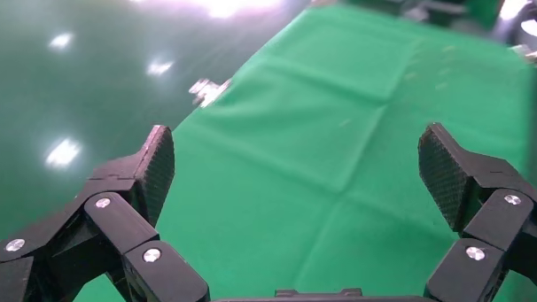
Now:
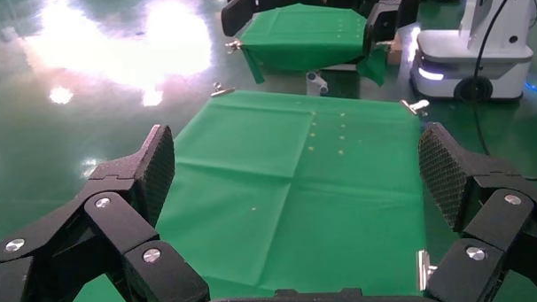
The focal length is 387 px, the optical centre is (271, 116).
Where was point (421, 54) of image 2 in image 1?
[533, 5]
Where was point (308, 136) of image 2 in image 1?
[409, 63]
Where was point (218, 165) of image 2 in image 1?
[311, 74]
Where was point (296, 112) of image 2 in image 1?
[396, 37]
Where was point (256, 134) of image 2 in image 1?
[352, 51]
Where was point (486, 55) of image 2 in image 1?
out of view
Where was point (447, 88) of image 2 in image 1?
out of view
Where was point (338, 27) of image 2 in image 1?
out of view
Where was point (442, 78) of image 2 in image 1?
out of view
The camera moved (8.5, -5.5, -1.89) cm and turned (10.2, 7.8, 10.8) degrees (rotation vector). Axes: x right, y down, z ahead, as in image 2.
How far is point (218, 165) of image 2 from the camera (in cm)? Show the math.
In image 1: (311, 74)
Lens distortion: small
Without the rotation = (311, 74) rotated by (-10.2, -7.8, -10.8) degrees = (256, 141)
Parallax in x = 256 - 218 = 38 px
Pixels from centre = 256 - 271 = -15 px
Depth = (focal length * move right - pixels from centre * move ahead) / parallax = (387 * 8.5 - (-15) * (-1.89)) / 38 = (3289.5 - 28.35) / 38 = 3261.15 / 38 = 85.8 cm
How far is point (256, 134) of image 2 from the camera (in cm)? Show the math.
In image 1: (352, 51)
Lens distortion: small
Without the rotation = (352, 51) rotated by (-10.2, -7.8, -10.8) degrees = (291, 112)
Parallax in x = 291 - 256 = 35 px
Pixels from centre = 291 - 271 = 20 px
Depth = (focal length * move right - pixels from centre * move ahead) / parallax = (387 * 8.5 - 20 * (-1.89)) / 35 = (3289.5 - (-37.8)) / 35 = 3327.3 / 35 = 95.1 cm
